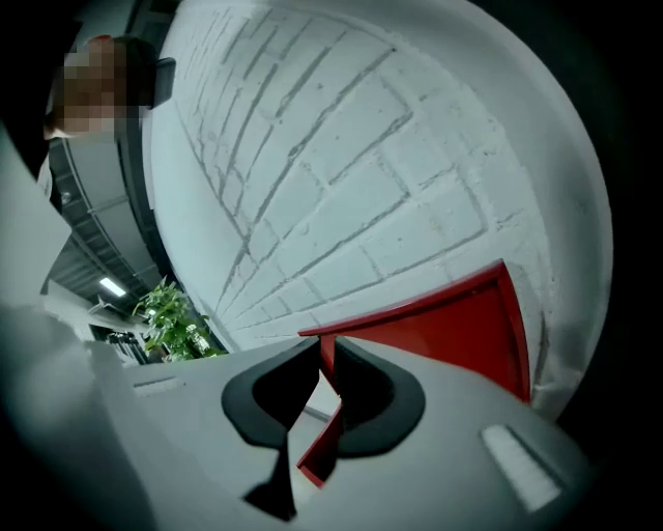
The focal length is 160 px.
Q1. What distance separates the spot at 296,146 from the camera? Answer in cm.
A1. About 16.5 cm.

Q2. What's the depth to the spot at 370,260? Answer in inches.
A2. 7.3 in, roughly.

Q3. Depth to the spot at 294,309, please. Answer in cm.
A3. I'd estimate 32.8 cm.

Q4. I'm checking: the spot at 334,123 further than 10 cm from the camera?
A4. yes

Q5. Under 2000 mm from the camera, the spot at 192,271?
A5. yes

